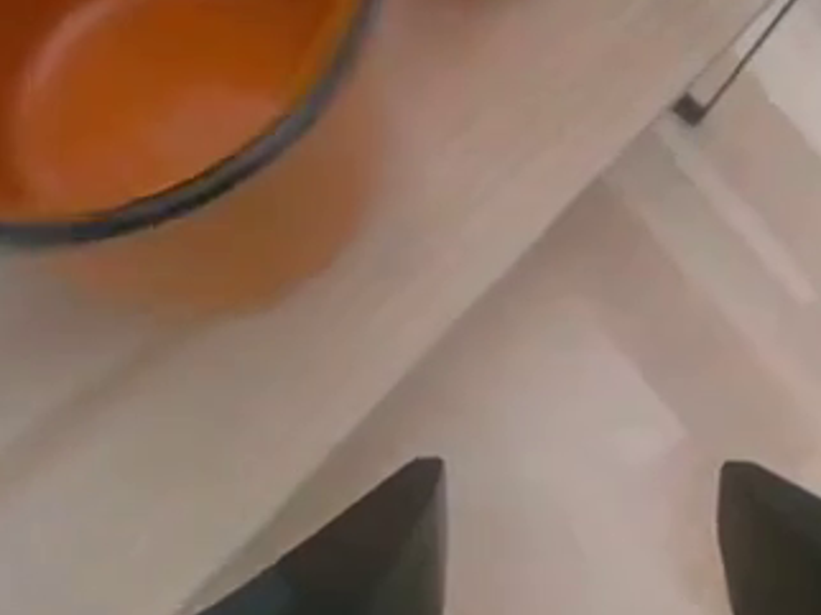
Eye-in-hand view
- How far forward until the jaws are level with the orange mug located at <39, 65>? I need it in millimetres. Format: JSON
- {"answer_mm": 123}
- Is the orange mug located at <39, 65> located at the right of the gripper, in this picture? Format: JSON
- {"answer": false}
